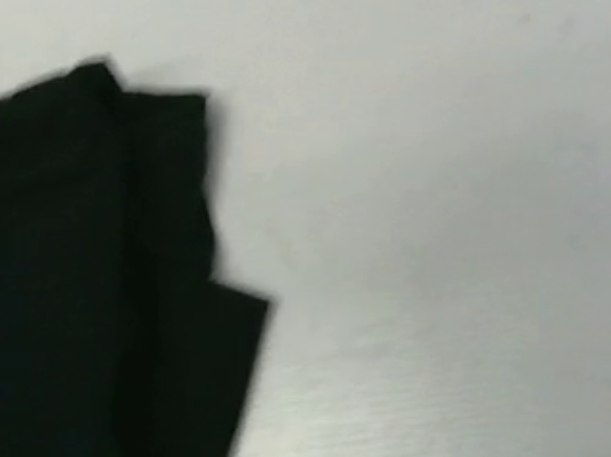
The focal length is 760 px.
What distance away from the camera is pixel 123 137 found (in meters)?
0.324

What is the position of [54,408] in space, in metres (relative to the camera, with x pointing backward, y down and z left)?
(-0.306, 0.072, 0.101)

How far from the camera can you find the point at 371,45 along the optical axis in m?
0.319

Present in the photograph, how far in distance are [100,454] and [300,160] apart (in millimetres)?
140

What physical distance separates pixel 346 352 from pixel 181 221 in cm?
8.5

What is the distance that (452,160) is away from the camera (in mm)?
306

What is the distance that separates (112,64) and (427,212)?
0.509 ft

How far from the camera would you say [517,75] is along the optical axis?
30.8cm

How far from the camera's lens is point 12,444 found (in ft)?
1.005

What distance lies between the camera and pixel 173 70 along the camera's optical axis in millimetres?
330

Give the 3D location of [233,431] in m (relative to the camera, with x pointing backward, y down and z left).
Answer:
(-0.297, 0.076, 0.028)

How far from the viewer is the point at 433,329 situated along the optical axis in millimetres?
296

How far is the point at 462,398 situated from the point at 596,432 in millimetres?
46

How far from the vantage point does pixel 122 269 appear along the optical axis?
31.4 centimetres

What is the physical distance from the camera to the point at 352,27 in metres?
0.322

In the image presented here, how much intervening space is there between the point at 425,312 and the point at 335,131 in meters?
0.081

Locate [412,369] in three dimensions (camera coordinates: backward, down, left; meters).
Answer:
(-0.295, 0.052, -0.039)

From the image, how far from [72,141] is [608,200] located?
0.221 metres
